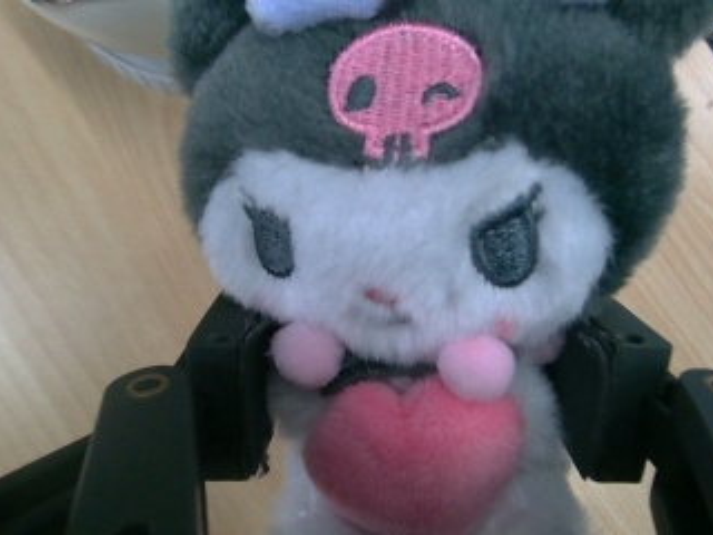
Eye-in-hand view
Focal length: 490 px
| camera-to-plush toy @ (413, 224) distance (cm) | 6.6 |
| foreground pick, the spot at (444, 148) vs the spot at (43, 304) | spot at (444, 148) |
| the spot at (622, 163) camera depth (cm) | 6.3 |
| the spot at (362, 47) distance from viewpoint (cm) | 6.3 |
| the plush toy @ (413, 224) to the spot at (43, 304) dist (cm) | 23.1 |
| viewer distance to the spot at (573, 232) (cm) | 6.6 |
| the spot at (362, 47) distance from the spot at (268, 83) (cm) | 1.3 |
